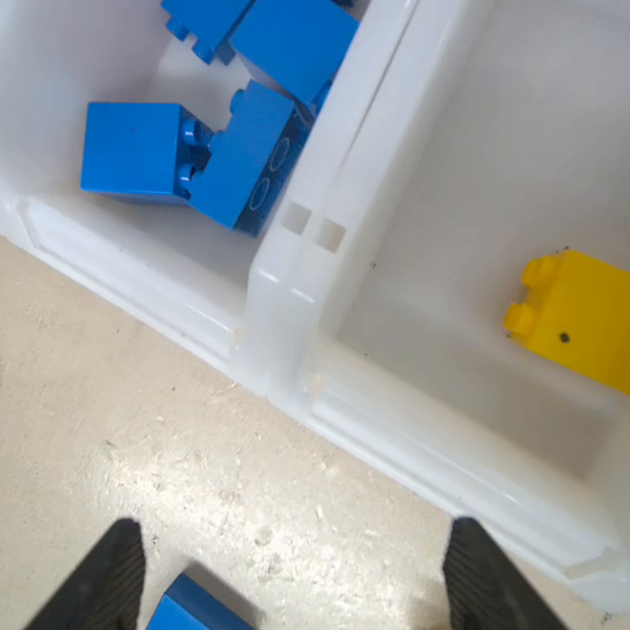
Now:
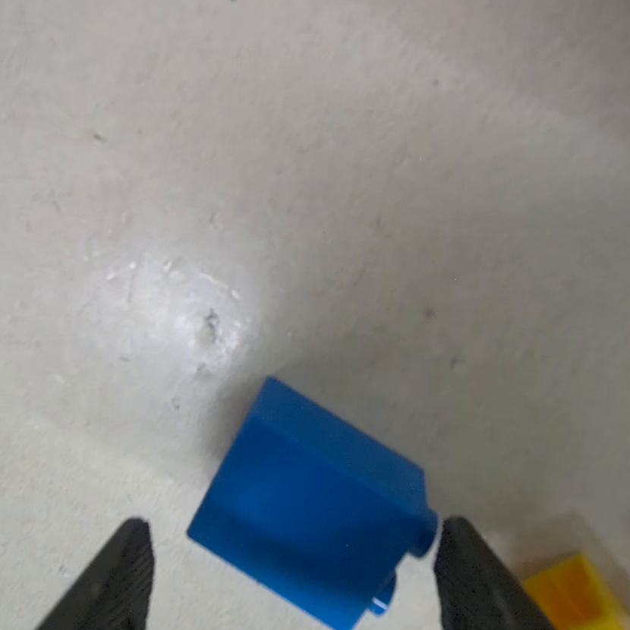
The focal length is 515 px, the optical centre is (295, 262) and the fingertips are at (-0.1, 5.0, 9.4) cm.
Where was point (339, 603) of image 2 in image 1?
out of view
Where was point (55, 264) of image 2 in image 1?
[81, 505]
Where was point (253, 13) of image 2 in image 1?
[181, 396]
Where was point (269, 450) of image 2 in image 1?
[172, 616]
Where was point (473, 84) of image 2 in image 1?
[272, 436]
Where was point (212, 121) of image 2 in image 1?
[161, 441]
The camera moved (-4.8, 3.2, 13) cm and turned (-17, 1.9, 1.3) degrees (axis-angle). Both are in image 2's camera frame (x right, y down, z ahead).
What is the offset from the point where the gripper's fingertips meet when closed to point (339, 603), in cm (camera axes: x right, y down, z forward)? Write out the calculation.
In image 1: out of view, so can't triangulate
Estimated depth: about 10.3 cm
Right of the camera: about 0.9 cm
Down from the camera: about 6.4 cm
Offset = (right, down, depth) - fingertips = (0.9, 6.4, 10.3) - (-0.1, 5.0, 9.4) = (1.0, 1.4, 0.9) cm
Between the fingers? maybe
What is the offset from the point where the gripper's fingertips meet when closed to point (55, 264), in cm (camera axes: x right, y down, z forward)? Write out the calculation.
In image 1: (81, 505)
Lens distortion: small, but non-square pixels can throw off triangulation
Estimated depth: about 11.6 cm
Right of the camera = (x - centre x) * depth / focal length = (55 - 295) * 11.6 / 515 = -5.4 cm
Down from the camera = (y - centre y) * depth / focal length = (264 - 262) * 11.6 / 515 = 0.0 cm
Offset = (right, down, depth) - fingertips = (-5.4, 0.0, 11.6) - (-0.1, 5.0, 9.4) = (-5.3, -5.0, 2.2) cm
Between the fingers? no
